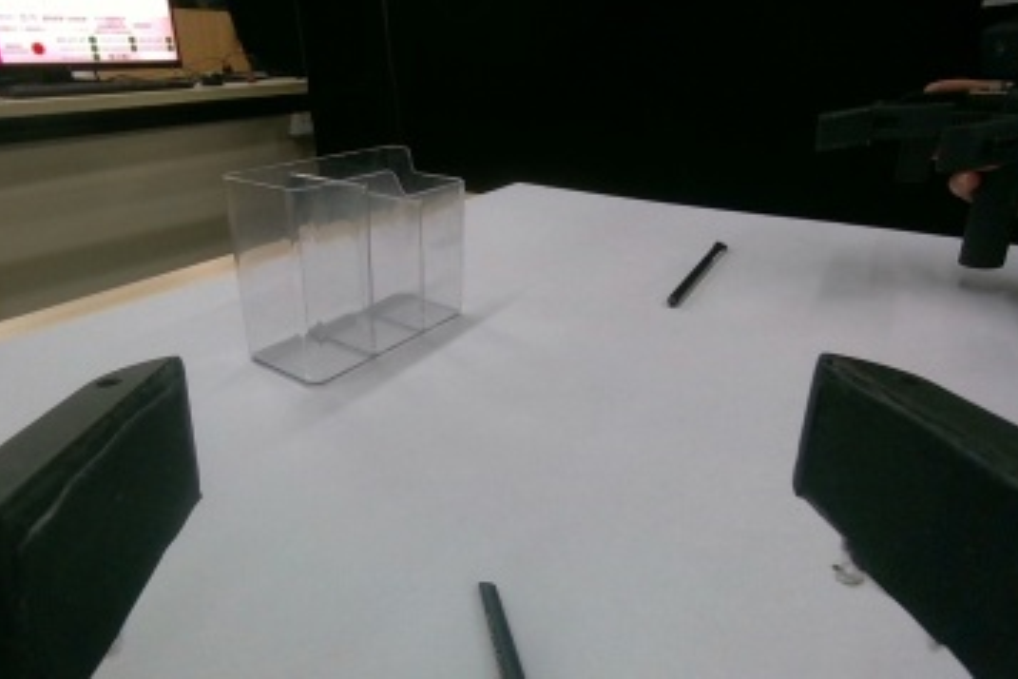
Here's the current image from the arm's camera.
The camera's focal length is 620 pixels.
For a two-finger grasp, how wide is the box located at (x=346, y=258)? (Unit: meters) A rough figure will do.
I'd estimate 0.13 meters.
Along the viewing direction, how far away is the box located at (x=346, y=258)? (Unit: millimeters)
It's 305 millimeters away.
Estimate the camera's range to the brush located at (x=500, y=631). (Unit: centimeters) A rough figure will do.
That's 18 centimeters.
